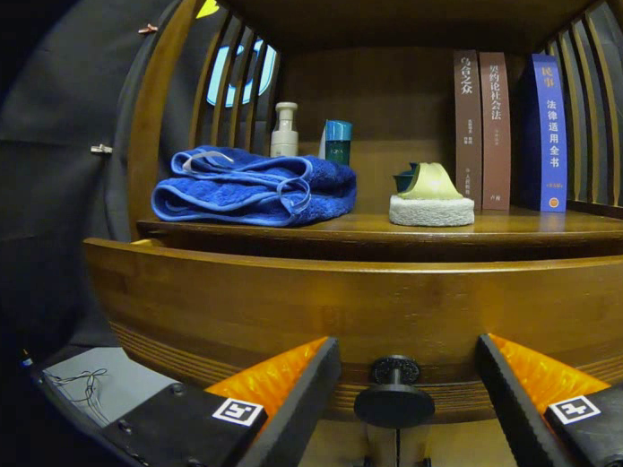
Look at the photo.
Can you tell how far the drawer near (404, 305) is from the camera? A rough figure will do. 13 cm
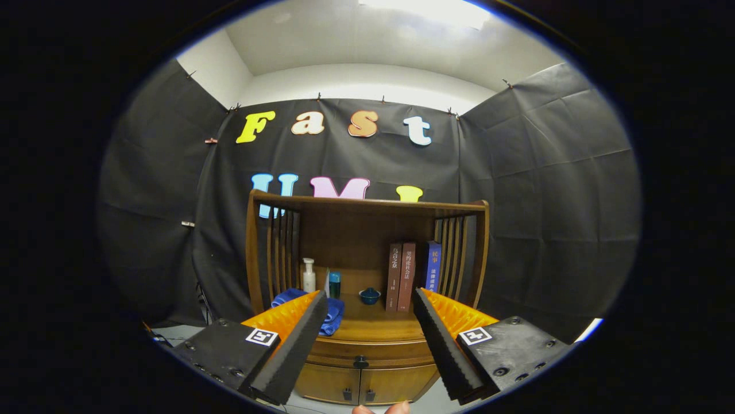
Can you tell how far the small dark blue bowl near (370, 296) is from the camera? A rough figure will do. 57 cm
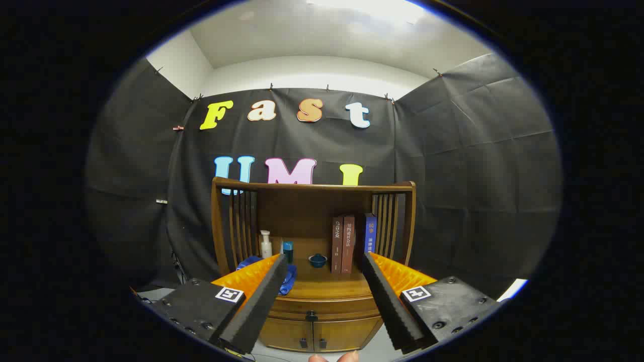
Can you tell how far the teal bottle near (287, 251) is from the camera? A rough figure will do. 57 cm
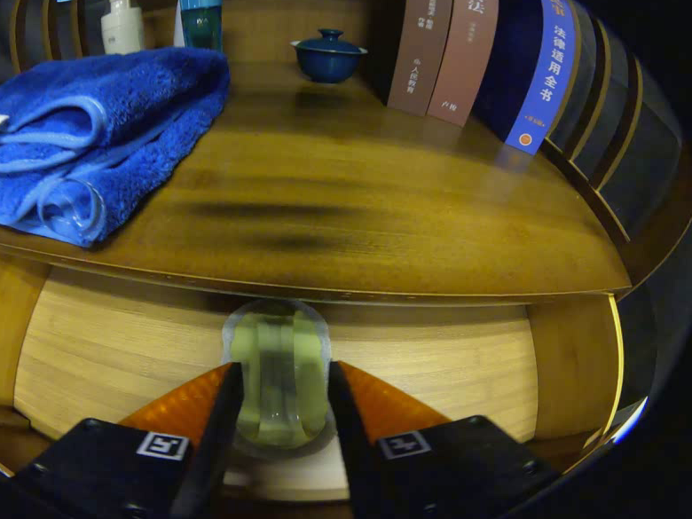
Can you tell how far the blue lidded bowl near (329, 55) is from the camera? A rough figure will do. 20 cm
